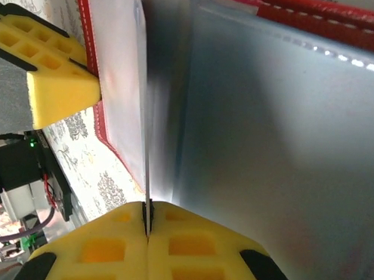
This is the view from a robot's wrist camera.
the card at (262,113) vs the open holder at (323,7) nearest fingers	The card
